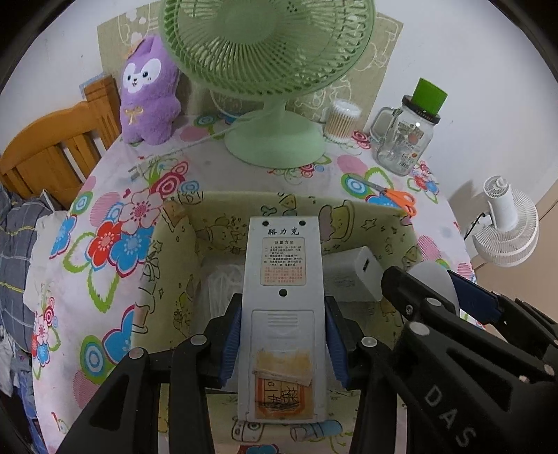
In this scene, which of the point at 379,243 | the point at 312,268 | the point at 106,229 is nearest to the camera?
the point at 312,268

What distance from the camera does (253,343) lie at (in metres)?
0.095

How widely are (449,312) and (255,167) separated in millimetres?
297

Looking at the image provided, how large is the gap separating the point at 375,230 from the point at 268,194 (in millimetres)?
101

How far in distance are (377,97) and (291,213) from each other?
0.389 m

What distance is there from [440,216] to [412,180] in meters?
0.090

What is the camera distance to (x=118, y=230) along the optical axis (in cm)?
22.4

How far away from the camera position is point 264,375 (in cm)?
8.7

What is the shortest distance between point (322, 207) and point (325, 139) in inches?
10.76

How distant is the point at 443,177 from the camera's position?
510 millimetres

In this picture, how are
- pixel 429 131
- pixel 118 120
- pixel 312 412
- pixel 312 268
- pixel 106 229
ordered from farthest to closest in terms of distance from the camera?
pixel 118 120 > pixel 429 131 > pixel 106 229 > pixel 312 268 > pixel 312 412

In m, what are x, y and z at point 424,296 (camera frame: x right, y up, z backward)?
(0.065, -0.024, -0.080)

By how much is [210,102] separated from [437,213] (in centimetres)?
49.5

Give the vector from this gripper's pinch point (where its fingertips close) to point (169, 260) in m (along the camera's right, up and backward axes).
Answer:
(-0.077, 0.024, -0.003)

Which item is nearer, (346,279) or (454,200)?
(346,279)

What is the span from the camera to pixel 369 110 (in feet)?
1.211

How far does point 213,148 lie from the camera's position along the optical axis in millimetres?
317

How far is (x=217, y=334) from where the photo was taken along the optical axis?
8.0 centimetres

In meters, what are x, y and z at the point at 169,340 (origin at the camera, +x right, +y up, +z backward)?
(-0.076, -0.065, -0.121)

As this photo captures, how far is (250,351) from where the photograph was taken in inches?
3.68

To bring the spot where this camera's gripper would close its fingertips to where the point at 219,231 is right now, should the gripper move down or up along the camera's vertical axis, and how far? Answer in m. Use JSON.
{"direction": "up", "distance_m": 0.045}

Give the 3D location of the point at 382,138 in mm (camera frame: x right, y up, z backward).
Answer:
(182, 190, -322)

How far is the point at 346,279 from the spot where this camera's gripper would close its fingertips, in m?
0.064

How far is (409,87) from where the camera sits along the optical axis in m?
0.300

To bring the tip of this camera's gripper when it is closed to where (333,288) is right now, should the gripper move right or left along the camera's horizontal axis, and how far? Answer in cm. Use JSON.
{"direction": "right", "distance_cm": 4.7}

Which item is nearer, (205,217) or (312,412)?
(312,412)
